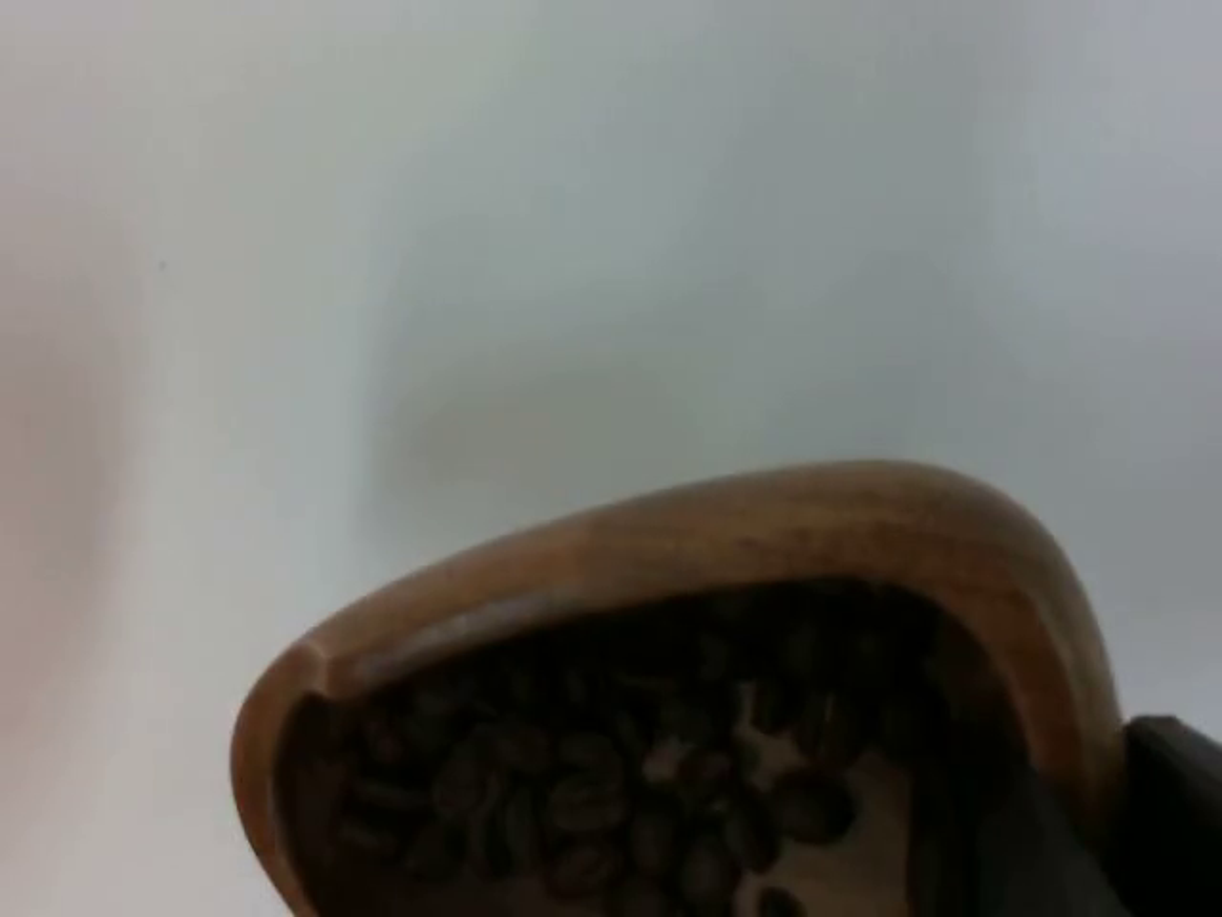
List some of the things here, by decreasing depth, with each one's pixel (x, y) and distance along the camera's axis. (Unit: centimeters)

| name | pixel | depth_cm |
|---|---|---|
| dark coffee bean | [432, 854] | 14.8 |
| dark coffee bean | [363, 839] | 14.5 |
| dark coffee bean | [382, 795] | 14.4 |
| dark coffee bean | [445, 690] | 13.9 |

